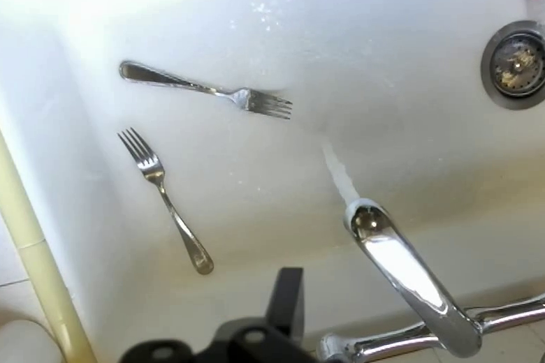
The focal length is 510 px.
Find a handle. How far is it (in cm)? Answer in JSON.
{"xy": [202, 263], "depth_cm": 70.3}
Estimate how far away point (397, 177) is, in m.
0.70
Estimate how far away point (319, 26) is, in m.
0.64
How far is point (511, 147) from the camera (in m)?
0.71
